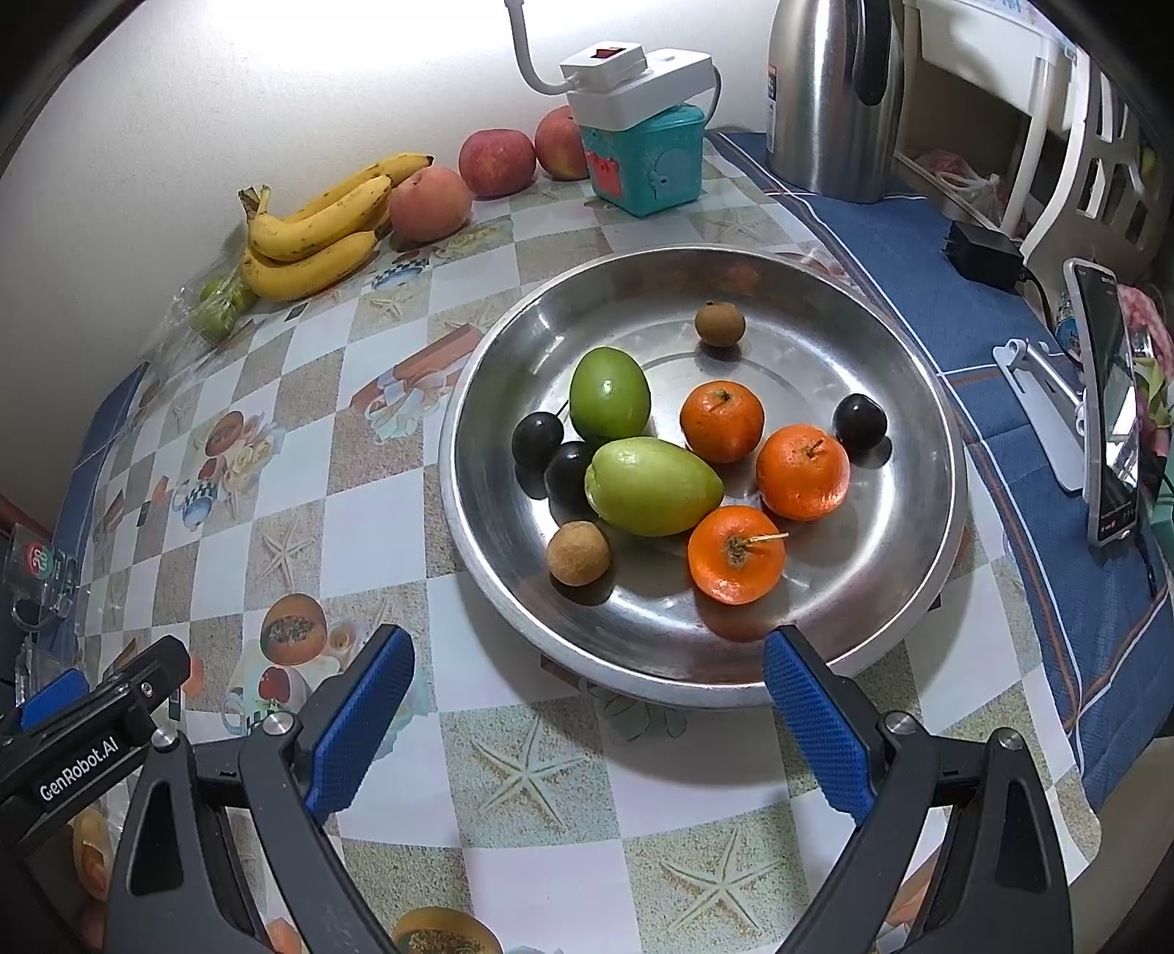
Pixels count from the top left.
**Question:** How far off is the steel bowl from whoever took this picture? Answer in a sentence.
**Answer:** The camera sees the steel bowl at a depth of 162 millimeters.

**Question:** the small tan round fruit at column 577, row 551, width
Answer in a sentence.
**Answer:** A grasp on the small tan round fruit at column 577, row 551 requires a jaw opening of about 25 millimeters.

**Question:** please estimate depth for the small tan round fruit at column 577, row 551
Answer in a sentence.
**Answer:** The range from the camera to the small tan round fruit at column 577, row 551 is 169 millimeters.

